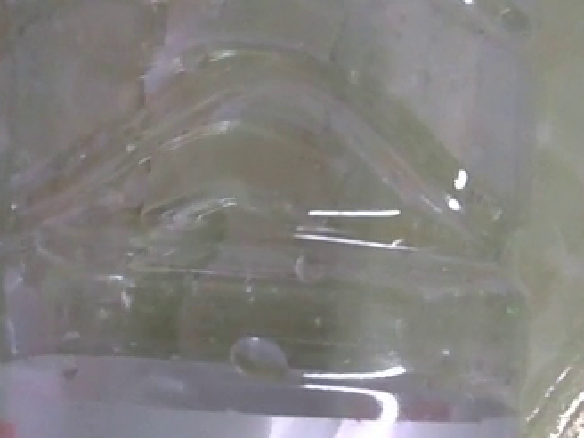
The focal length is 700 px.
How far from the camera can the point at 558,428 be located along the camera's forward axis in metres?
0.123

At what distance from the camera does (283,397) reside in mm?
63

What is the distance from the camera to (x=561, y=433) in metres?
0.123

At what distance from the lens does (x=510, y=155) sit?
0.125 meters

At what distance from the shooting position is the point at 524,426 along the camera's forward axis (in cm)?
12.2

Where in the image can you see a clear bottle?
[253, 193]

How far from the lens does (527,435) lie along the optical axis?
122 mm

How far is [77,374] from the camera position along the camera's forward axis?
0.063 meters

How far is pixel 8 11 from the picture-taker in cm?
12.2

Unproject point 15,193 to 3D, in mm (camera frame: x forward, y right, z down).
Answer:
(112, -46, -4)
